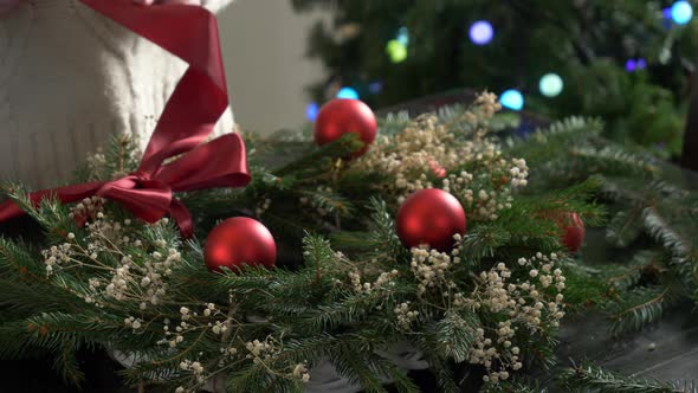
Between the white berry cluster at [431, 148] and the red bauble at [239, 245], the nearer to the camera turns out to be the red bauble.
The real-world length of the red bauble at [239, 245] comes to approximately 5.9 cm.
